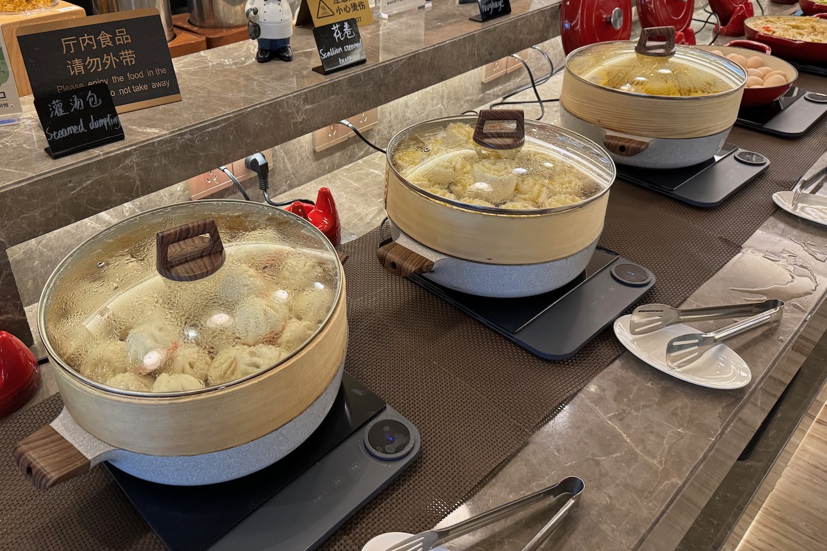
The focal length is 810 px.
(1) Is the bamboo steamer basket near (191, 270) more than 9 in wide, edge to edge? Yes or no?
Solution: yes
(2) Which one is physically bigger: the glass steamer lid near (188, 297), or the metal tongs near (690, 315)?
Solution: the glass steamer lid
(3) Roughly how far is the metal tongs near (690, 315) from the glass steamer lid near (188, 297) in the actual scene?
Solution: 24.9 in
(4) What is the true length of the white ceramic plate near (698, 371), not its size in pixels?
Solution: 6.8 in
